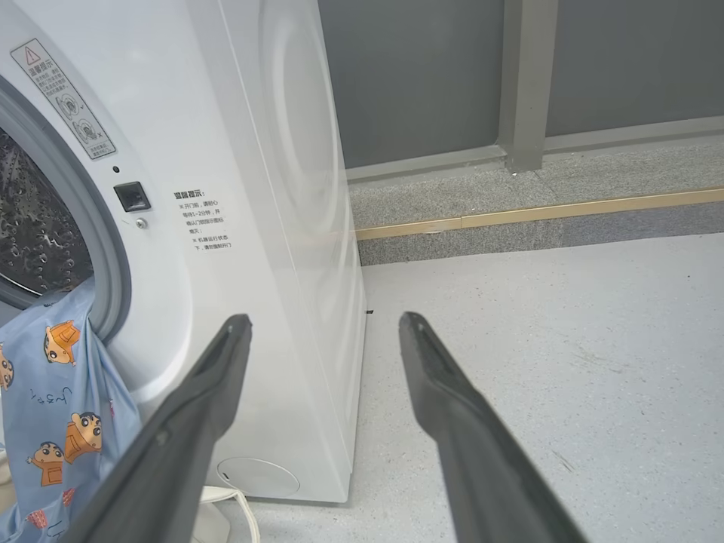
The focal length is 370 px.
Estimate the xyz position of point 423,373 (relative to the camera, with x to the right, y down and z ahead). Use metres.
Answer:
(0.014, 0.024, 0.088)

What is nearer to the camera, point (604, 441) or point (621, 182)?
point (604, 441)

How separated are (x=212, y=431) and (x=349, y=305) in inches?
20.71

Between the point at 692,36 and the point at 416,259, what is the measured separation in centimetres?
90.7

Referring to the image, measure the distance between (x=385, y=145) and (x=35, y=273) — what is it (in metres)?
0.960

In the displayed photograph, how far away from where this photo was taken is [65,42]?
0.641 ft

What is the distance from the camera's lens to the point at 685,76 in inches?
40.68

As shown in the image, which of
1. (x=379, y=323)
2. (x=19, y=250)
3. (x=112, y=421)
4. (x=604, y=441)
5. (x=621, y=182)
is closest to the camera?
(x=112, y=421)

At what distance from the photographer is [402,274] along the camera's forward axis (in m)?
0.966

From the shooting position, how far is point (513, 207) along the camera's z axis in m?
0.935

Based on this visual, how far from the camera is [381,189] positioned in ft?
3.741

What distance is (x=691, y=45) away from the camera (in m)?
0.989

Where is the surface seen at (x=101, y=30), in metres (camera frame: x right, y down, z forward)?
(-0.148, -0.138, 0.192)

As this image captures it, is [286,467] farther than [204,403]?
Yes

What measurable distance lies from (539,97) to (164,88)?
1031 millimetres

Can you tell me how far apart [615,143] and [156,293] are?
4.312 feet

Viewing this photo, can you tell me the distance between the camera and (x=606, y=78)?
103.9 cm

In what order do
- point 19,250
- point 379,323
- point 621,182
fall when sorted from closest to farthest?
point 19,250 → point 379,323 → point 621,182

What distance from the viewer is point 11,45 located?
0.687ft

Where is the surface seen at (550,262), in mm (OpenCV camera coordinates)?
(447, -22, 930)

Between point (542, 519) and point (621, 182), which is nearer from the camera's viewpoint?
point (542, 519)

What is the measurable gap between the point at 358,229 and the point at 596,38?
78.2 cm

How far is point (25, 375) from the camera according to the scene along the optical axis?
352mm
